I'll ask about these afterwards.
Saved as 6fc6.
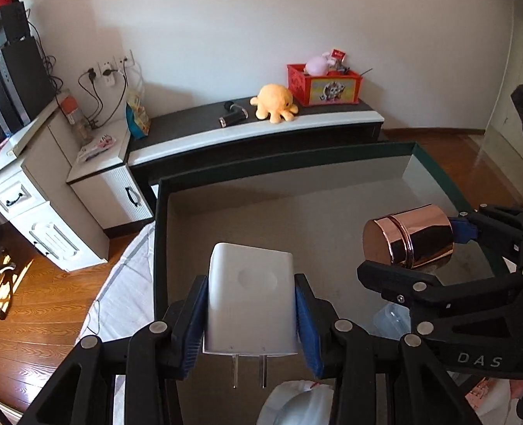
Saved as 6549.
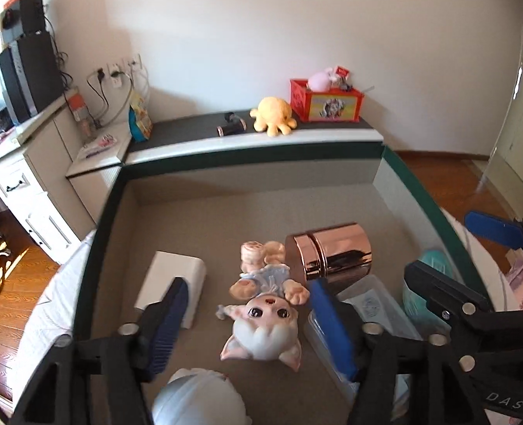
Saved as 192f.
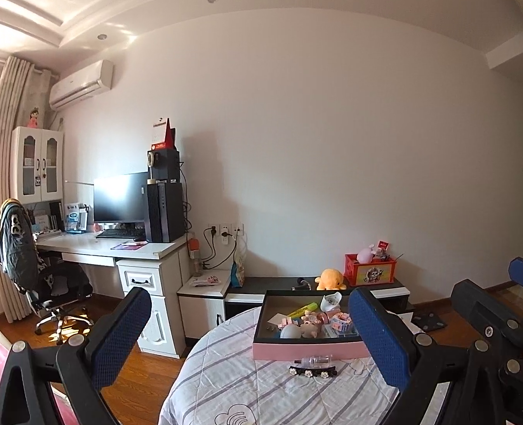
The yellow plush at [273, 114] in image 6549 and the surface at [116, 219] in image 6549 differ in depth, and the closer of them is the surface at [116, 219] in image 6549.
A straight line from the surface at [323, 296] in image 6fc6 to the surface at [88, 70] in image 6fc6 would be 124.9 centimeters long.
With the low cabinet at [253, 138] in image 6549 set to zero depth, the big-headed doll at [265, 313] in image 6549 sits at -80.8 centimeters.
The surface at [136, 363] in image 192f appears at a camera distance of 112.9 centimeters.
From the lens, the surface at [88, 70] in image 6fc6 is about 74.0 centimeters away.
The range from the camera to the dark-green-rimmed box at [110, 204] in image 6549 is 17.5 centimeters.
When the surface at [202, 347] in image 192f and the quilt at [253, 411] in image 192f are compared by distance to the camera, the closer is the quilt at [253, 411] in image 192f.
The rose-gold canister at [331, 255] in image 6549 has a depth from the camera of 14.9 centimeters.
